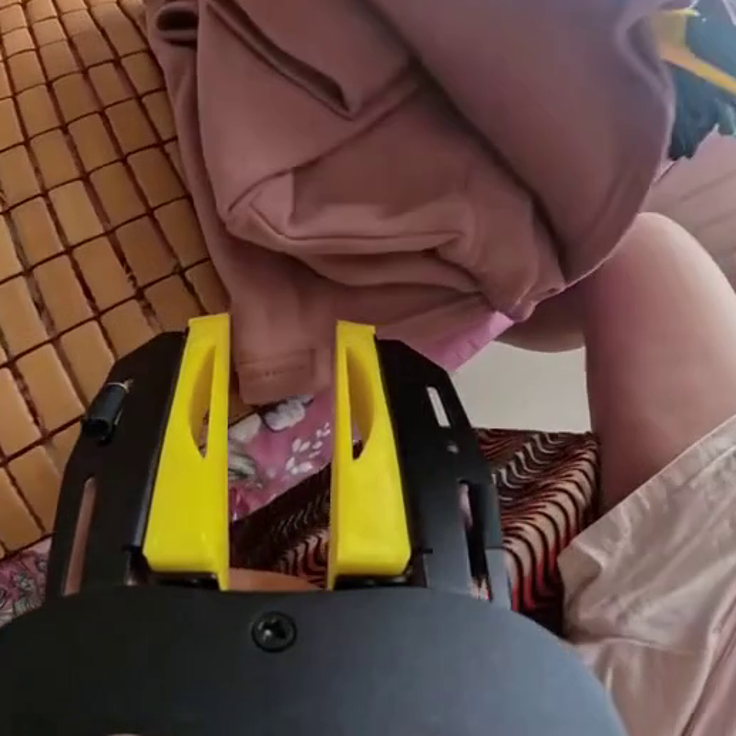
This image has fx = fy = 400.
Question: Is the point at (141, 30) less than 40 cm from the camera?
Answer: yes

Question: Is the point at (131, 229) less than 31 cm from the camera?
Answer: yes

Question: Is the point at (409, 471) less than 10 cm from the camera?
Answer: yes

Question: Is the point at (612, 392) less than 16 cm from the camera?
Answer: no

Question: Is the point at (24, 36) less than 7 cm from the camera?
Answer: no

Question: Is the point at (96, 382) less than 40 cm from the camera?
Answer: yes

